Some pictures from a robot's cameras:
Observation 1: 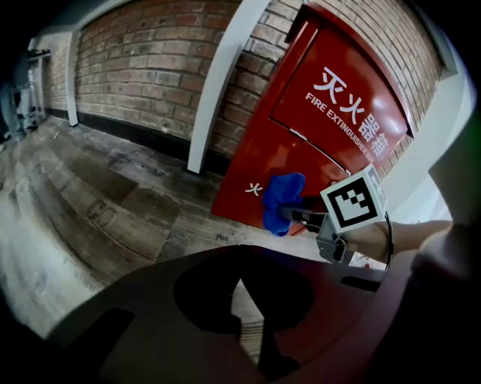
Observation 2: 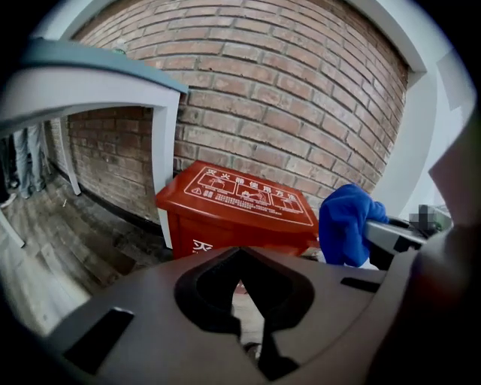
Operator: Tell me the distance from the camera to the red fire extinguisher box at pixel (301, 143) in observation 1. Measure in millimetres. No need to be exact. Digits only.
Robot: 180
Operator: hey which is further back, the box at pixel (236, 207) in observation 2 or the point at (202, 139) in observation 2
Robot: point at (202, 139) in observation 2
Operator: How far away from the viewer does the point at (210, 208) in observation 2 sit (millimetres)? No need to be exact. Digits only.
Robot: 189
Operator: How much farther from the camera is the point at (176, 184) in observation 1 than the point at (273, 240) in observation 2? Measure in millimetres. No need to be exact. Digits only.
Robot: 177
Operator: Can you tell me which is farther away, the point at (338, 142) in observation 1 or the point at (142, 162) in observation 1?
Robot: point at (142, 162) in observation 1
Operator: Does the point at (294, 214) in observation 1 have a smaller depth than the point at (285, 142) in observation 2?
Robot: yes
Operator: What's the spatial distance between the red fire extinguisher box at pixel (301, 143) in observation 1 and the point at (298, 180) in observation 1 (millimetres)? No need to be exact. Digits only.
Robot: 75
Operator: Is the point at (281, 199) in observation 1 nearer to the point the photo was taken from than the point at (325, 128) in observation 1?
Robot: no
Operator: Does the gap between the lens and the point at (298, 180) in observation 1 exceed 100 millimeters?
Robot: yes
